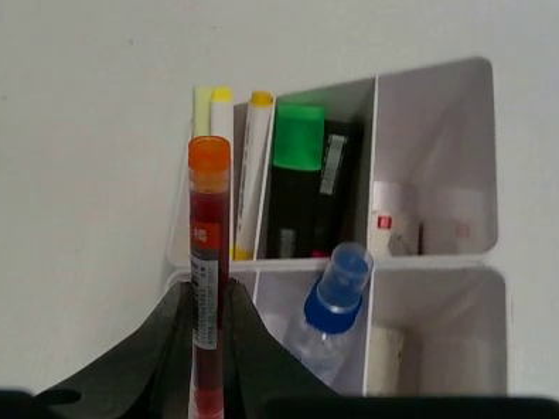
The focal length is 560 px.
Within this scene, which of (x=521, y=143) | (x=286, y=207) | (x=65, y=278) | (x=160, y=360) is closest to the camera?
(x=160, y=360)

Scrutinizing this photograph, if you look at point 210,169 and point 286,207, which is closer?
point 210,169

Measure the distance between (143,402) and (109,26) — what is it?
1.368 ft

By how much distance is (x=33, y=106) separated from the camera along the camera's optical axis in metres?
0.405

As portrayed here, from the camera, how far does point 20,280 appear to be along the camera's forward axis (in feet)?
1.158

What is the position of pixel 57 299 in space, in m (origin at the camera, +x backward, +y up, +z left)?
(-0.348, -0.059, 0.145)

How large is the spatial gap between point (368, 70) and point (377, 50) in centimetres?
1.9

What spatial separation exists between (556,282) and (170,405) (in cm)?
32.7

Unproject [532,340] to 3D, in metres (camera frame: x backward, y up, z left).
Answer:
(-0.338, -0.078, -0.150)

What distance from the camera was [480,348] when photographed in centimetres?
22.4

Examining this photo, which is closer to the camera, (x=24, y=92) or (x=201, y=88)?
(x=201, y=88)

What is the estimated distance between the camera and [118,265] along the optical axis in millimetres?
357

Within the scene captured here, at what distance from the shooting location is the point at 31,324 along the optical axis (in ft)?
1.121

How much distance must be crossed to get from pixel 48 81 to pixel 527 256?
359 millimetres

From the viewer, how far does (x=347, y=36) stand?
1.394 feet

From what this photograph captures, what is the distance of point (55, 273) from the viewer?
0.355 m

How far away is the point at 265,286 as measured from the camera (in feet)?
0.867

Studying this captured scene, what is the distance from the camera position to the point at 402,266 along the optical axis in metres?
0.230

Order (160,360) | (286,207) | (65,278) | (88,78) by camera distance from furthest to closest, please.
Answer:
(88,78) → (65,278) → (286,207) → (160,360)

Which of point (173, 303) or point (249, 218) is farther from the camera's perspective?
point (249, 218)

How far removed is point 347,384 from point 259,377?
168 millimetres

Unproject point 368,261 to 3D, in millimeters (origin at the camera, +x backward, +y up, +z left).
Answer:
(-226, -21, -35)

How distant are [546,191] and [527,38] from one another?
12.2 centimetres
